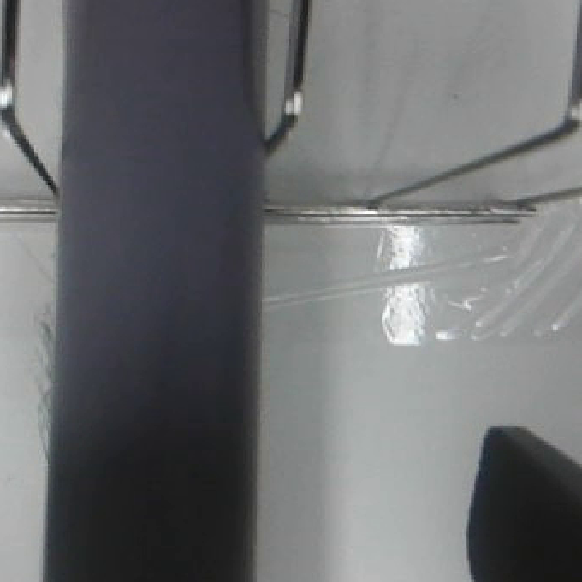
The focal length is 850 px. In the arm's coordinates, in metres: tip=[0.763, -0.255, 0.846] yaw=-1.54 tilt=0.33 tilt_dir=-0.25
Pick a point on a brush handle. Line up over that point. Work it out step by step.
Brush handle: at (160, 317)
Spot straight below the gripper: (217, 492)
Gap right in the picture ≈ -0.009 m
Gap up in the picture ≈ 0.026 m
Picture right, in the arm's axes = (cos(yaw), sin(yaw)) = (cos(-1.54), sin(-1.54)) = (0.031, -1.000)
Picture up, in the arm's axes = (-sin(yaw), cos(yaw)) = (1.000, 0.031)
Move = gap right × picture right + gap up × picture up = -0.009 × (0.031, -1.000) + 0.026 × (1.000, 0.031) = (0.026, 0.010) m
Goal = tip + move = (0.763, -0.255) + (0.026, 0.010) = (0.789, -0.245) m
Length of the move = √(0.026² + 0.010²) = 0.028 m
Already lined up (within 0.02 m)? 0.028 ≥ 0.02, so no
